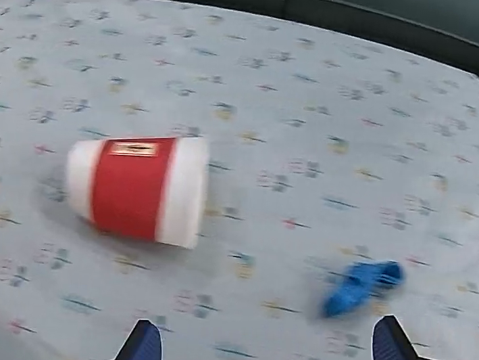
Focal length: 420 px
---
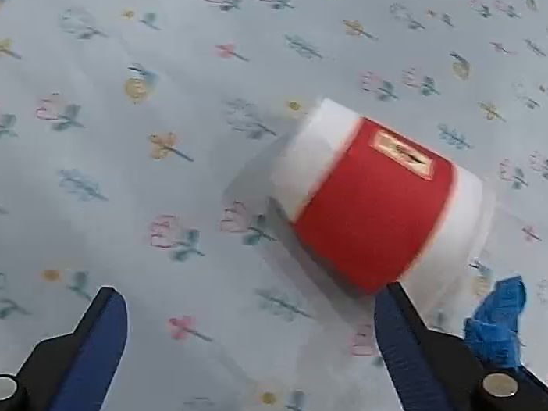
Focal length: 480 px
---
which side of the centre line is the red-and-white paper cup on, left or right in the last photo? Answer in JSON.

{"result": "right"}

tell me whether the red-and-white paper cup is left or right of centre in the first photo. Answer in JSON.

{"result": "left"}

